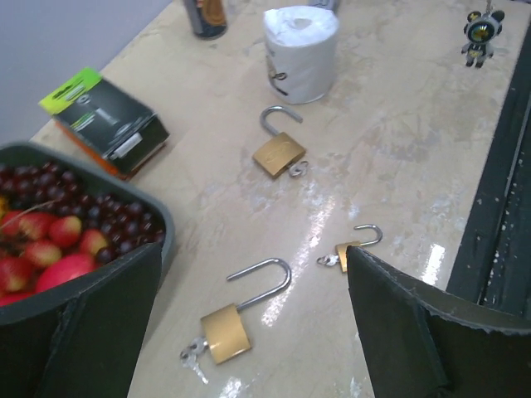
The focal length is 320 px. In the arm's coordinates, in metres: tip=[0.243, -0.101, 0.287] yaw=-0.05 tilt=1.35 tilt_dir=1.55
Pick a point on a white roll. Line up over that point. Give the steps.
White roll: pixel (301, 32)
Spot straight below the gripper: (291, 331)
Error right in the image: about 0.035 m
Error up in the image: about 0.382 m
Image right, in the arm's axes = (cos(yaw), sin(yaw)) = (cos(-0.05), sin(-0.05)) = (0.999, -0.050)
Image up, in the arm's axes = (-sin(yaw), cos(yaw)) = (0.050, 0.999)
Move = error right * image right + error up * image up = 0.035 * (0.999, -0.050) + 0.382 * (0.050, 0.999) = (0.054, 0.380) m
New position = tip + move = (0.243, -0.101) + (0.054, 0.380) = (0.297, 0.279) m
Length of the move = sqrt(0.054^2 + 0.380^2) = 0.384 m
Lined up already (within 0.02 m)? 0.384 >= 0.02, so no
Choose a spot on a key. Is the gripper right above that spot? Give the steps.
Key: pixel (188, 358)
Spot straight below the gripper: (291, 331)
Error right in the image: about -0.122 m
Error up in the image: about -0.029 m
Image right, in the arm's axes = (cos(yaw), sin(yaw)) = (cos(-0.05), sin(-0.05)) = (0.999, -0.050)
Image up, in the arm's axes = (-sin(yaw), cos(yaw)) = (0.050, 0.999)
Move = error right * image right + error up * image up = -0.122 * (0.999, -0.050) + (-0.029) * (0.050, 0.999) = (-0.123, -0.023) m
New position = tip + move = (0.243, -0.101) + (-0.123, -0.023) = (0.120, -0.124) m
Length of the move = sqrt((-0.123)^2 + (-0.023)^2) = 0.125 m
Lined up (within 0.02 m)? 0.125 >= 0.02, so no
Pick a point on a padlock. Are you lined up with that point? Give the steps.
Padlock: pixel (280, 153)
Spot straight below the gripper: (291, 331)
Error right in the image: about -0.006 m
Error up in the image: about 0.247 m
Image right, in the arm's axes = (cos(yaw), sin(yaw)) = (cos(-0.05), sin(-0.05)) = (0.999, -0.050)
Image up, in the arm's axes = (-sin(yaw), cos(yaw)) = (0.050, 0.999)
Move = error right * image right + error up * image up = -0.006 * (0.999, -0.050) + 0.247 * (0.050, 0.999) = (0.006, 0.247) m
New position = tip + move = (0.243, -0.101) + (0.006, 0.247) = (0.249, 0.146) m
Length of the move = sqrt(0.006^2 + 0.247^2) = 0.247 m
Lined up (within 0.02 m)? 0.247 >= 0.02, so no
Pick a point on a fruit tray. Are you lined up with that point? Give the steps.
Fruit tray: pixel (96, 184)
Spot straight below the gripper: (291, 331)
Error right in the image: about -0.275 m
Error up in the image: about 0.199 m
Image right, in the arm's axes = (cos(yaw), sin(yaw)) = (cos(-0.05), sin(-0.05)) = (0.999, -0.050)
Image up, in the arm's axes = (-sin(yaw), cos(yaw)) = (0.050, 0.999)
Move = error right * image right + error up * image up = -0.275 * (0.999, -0.050) + 0.199 * (0.050, 0.999) = (-0.265, 0.213) m
New position = tip + move = (0.243, -0.101) + (-0.265, 0.213) = (-0.022, 0.112) m
Length of the move = sqrt((-0.265)^2 + 0.213^2) = 0.340 m
Lined up (within 0.02 m)? 0.340 >= 0.02, so no
